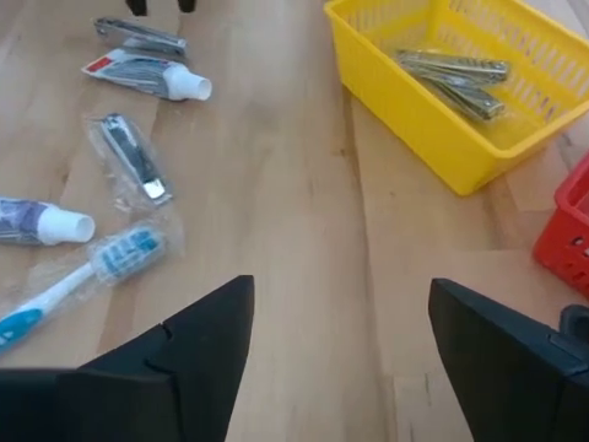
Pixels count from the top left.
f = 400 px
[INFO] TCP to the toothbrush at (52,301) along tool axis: 0.08 m.
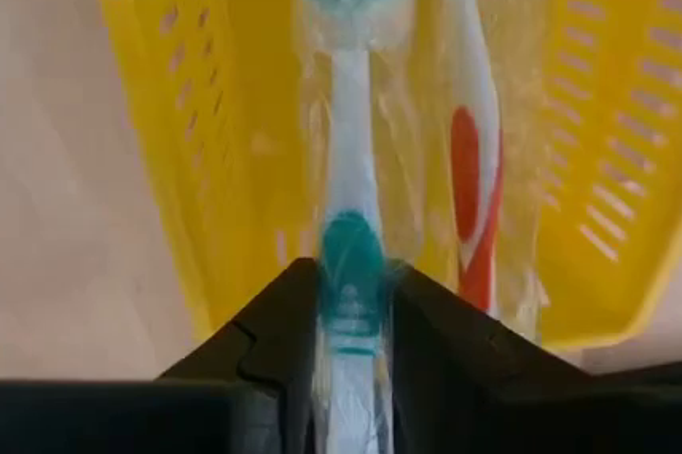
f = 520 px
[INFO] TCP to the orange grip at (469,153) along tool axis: 0.01 m.
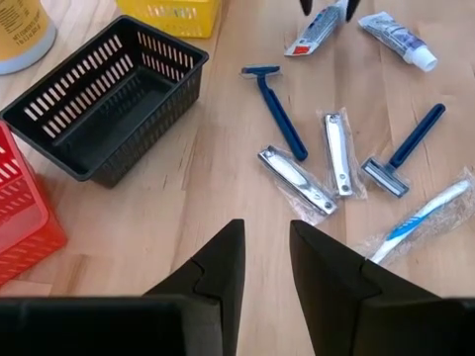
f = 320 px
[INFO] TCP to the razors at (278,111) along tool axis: 0.22 m.
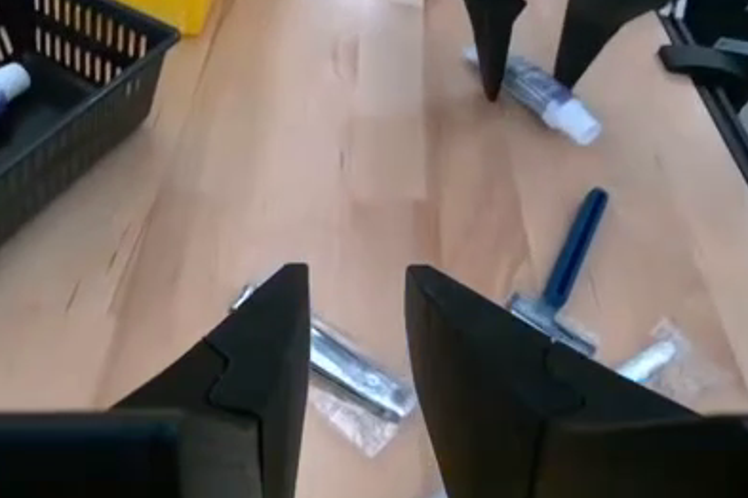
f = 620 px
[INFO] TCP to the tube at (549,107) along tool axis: 0.26 m.
